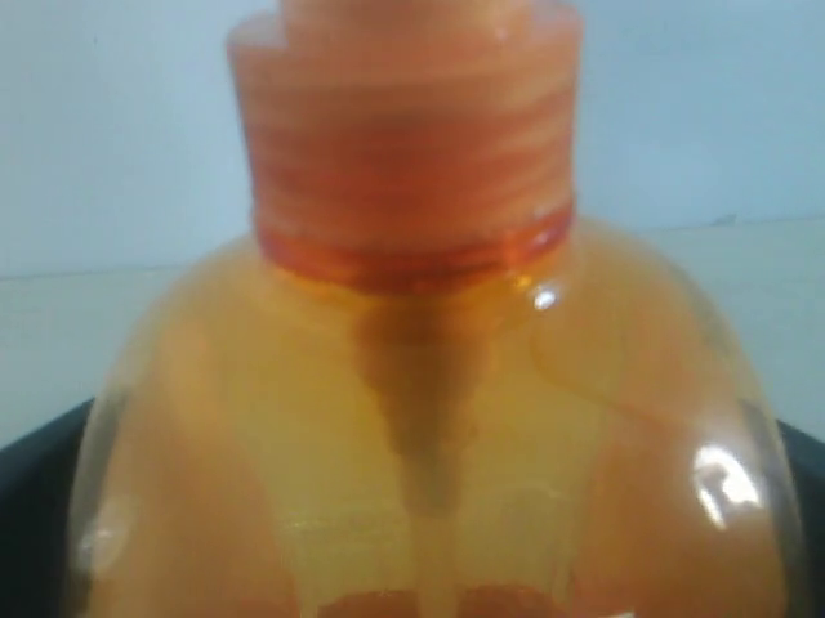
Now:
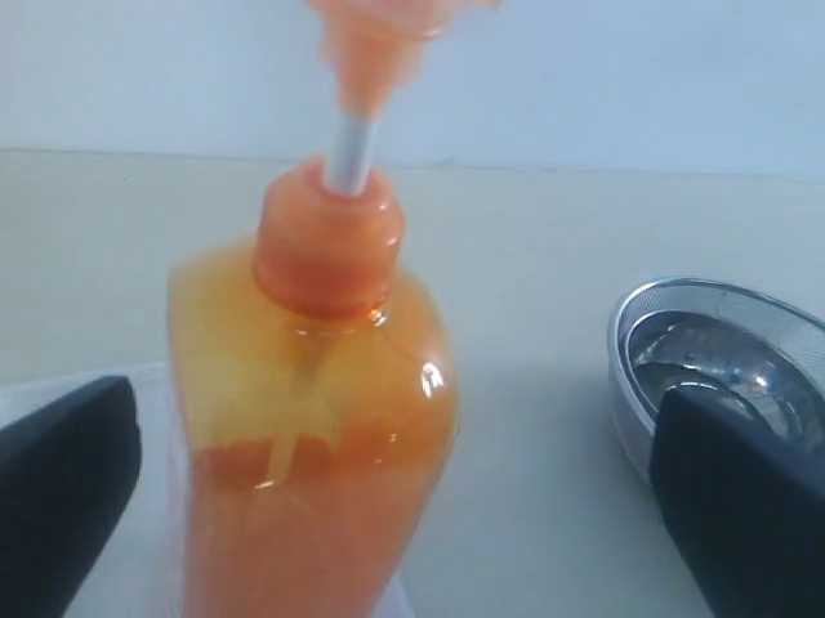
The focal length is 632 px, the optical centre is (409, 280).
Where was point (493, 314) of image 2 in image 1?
[817, 417]
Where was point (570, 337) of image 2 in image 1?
out of view
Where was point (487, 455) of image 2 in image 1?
out of view
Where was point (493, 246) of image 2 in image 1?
[798, 320]
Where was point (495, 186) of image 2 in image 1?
[787, 242]
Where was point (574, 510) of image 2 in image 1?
out of view
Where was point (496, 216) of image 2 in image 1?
[797, 280]
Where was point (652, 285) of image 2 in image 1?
out of view
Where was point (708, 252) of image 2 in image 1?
out of view
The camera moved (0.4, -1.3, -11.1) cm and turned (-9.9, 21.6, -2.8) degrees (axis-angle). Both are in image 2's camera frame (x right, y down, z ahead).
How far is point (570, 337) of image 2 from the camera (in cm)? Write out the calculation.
Match in image 1: out of view, so can't triangulate
Depth ≈ 50.9 cm
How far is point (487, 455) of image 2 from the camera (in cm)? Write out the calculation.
Match in image 1: out of view, so can't triangulate
Depth ≈ 40.4 cm
